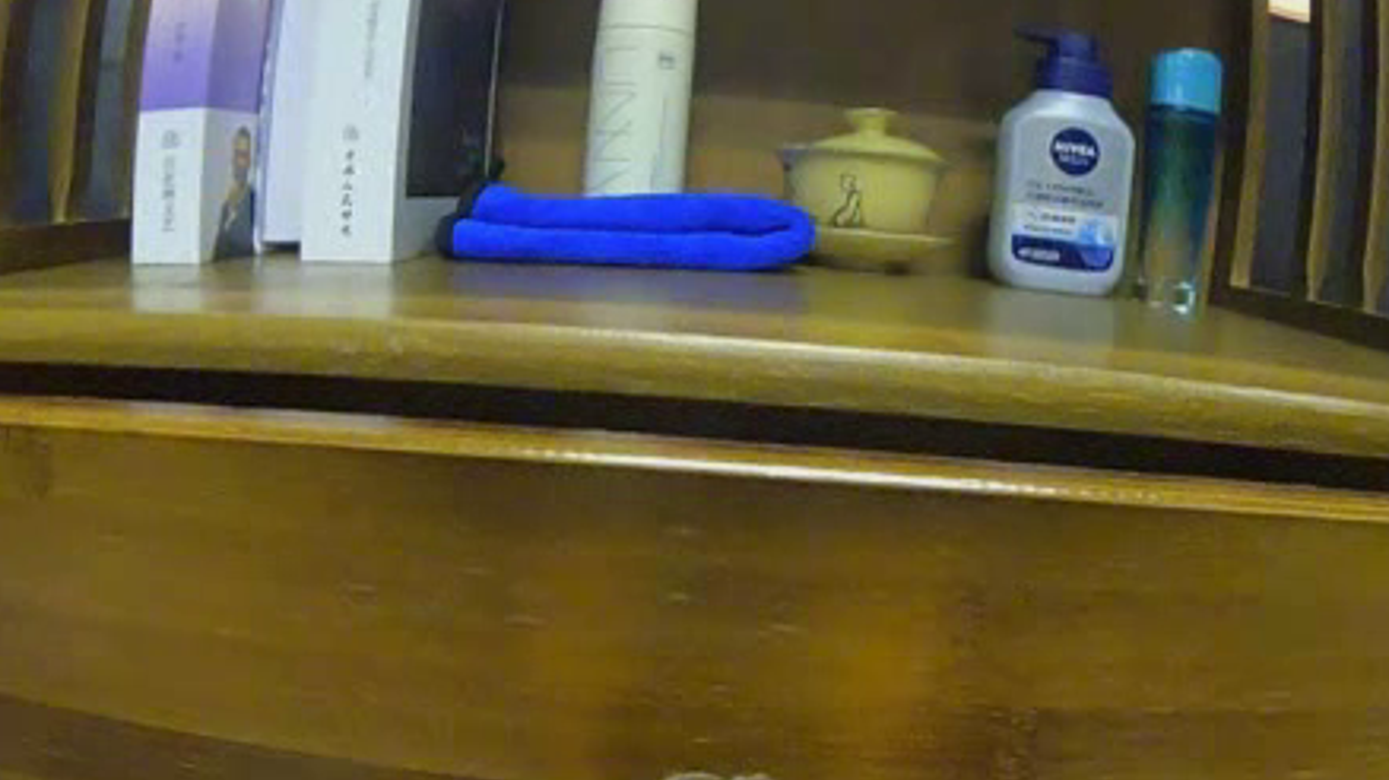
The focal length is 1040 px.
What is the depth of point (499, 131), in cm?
49.7
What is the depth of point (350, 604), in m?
0.14
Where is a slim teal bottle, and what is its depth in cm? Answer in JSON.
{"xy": [1184, 169], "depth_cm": 42.4}
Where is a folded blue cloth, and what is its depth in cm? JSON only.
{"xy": [629, 229], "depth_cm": 36.7}
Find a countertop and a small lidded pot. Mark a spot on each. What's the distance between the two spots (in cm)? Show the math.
Countertop: at (740, 344), depth ≈ 19.3 cm
Small lidded pot: at (873, 182), depth ≈ 42.3 cm
Offset across the image ≈ 14.2 cm
Depth offset = 42.3 − 19.3 = 23.0 cm
Straight-line distance = √(offset across the image² + depth offset²) = √(14.2² + 23.0²) = 27.0 cm
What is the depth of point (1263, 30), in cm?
44.4
